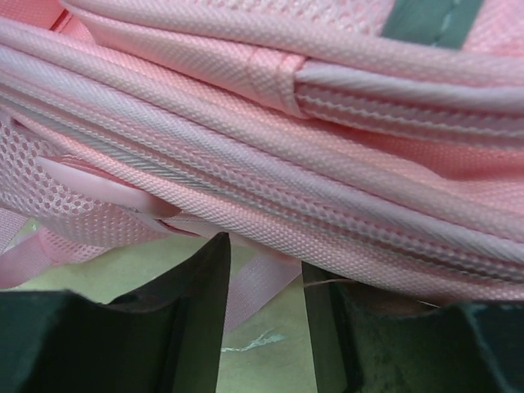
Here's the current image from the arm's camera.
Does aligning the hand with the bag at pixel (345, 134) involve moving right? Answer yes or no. yes
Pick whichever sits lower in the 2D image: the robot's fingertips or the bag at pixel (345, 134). the robot's fingertips
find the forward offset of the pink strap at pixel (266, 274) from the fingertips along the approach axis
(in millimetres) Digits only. 9
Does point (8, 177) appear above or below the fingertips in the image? above
